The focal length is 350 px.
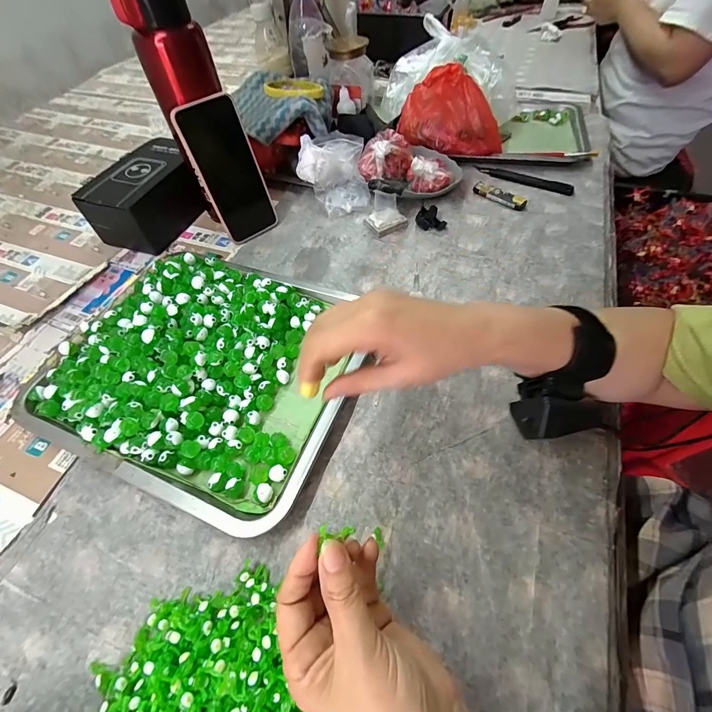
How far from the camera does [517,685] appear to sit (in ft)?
0.729

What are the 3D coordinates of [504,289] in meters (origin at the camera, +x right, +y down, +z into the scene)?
(0.176, -0.079, 0.416)

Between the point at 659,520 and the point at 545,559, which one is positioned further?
the point at 659,520

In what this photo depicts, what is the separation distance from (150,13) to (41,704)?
0.588 meters

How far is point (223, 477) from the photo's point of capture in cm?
29.9

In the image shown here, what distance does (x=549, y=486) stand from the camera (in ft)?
0.936

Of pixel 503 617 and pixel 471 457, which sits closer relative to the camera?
pixel 503 617

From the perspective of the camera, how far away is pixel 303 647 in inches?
7.17

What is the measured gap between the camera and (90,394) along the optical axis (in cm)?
32.8

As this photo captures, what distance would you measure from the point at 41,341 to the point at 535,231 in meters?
0.633

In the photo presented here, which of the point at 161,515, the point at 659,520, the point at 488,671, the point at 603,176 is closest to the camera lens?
the point at 488,671

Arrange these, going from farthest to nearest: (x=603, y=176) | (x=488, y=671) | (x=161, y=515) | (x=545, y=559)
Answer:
1. (x=603, y=176)
2. (x=161, y=515)
3. (x=545, y=559)
4. (x=488, y=671)

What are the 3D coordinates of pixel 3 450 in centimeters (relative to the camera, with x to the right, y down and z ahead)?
(-34.1, 9.2, 33.9)

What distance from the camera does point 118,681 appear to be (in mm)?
226

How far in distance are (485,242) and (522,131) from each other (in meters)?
0.324

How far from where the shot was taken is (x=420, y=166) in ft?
1.665

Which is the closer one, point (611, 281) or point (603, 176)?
point (611, 281)

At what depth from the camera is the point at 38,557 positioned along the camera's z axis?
0.283m

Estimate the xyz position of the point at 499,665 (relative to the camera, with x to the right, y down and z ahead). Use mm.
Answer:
(93, 201, 228)

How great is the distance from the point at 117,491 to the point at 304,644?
8.91 inches

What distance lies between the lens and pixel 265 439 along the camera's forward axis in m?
0.318

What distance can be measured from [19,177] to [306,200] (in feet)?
1.787

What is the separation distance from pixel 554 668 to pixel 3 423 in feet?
1.704
